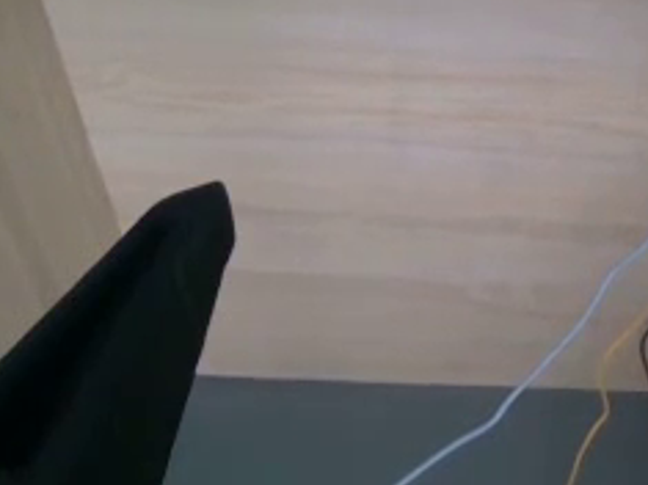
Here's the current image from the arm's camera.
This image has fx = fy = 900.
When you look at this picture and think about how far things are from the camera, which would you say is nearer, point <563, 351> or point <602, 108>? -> Point <602, 108>.
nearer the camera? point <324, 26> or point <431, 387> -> Point <324, 26>.
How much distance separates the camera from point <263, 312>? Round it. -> 115 centimetres.
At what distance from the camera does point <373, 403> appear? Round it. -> 120 centimetres.
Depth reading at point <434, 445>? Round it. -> 116 centimetres.
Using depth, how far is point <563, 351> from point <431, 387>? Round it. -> 19 centimetres.
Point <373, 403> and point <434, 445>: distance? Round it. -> 10 centimetres.
